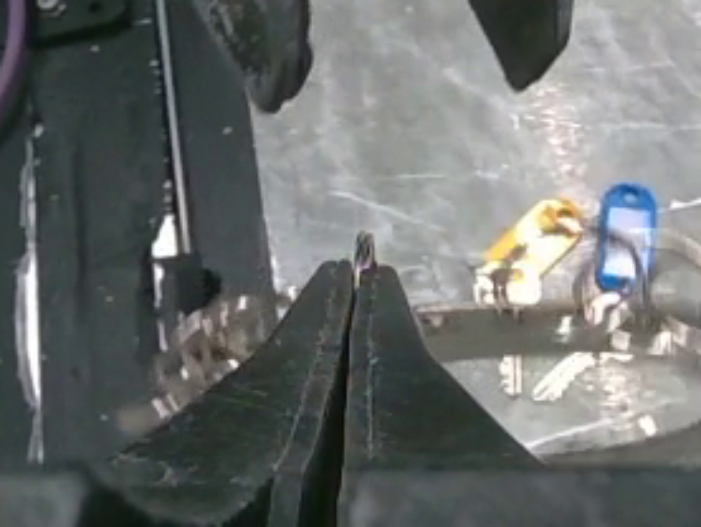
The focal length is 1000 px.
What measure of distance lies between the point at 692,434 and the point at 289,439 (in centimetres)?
32.1

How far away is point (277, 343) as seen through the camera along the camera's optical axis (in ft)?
0.363

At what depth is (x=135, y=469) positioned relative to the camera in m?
0.077

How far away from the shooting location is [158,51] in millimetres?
469

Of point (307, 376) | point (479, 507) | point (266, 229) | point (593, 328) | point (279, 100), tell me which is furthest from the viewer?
point (266, 229)

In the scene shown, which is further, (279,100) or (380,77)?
(380,77)

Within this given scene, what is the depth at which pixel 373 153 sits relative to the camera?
434 millimetres

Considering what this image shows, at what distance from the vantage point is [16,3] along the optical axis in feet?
1.545

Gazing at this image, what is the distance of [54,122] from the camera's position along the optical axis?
0.461 m

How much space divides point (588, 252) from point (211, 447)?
339mm

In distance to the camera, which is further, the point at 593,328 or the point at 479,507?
the point at 593,328

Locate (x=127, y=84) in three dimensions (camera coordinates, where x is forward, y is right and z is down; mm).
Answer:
(464, -104, -84)

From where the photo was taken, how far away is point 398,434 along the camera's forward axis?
0.086 metres

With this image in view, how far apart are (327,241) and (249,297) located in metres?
0.040

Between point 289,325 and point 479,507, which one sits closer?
point 479,507

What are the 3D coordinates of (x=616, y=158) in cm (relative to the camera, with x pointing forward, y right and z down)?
(41.6, 11.3, -4.5)

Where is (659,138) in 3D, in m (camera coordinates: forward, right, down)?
(0.416, 0.132, -0.053)

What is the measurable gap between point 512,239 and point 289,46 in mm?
286

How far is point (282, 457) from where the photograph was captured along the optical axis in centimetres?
8.1

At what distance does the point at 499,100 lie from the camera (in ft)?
1.422

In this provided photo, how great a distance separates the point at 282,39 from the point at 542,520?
0.348 feet

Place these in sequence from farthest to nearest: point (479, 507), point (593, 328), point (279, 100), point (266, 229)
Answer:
point (266, 229), point (593, 328), point (279, 100), point (479, 507)

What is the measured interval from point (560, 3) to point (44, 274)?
331 mm
